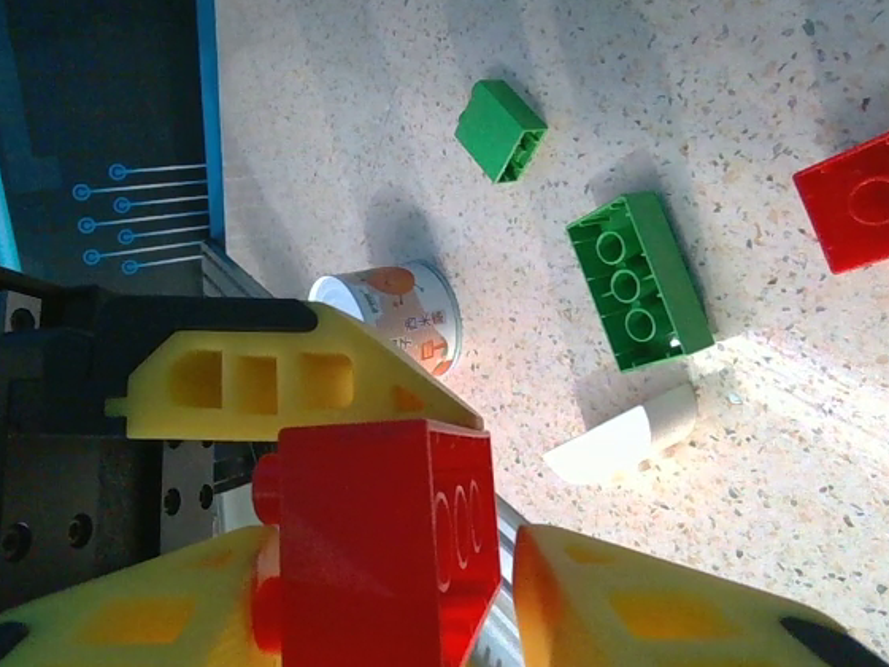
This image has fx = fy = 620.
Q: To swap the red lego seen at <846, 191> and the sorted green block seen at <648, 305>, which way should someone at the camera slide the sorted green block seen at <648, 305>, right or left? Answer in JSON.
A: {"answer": "right"}
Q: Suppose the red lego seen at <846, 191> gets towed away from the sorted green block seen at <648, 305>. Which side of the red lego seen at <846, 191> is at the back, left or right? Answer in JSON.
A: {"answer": "left"}
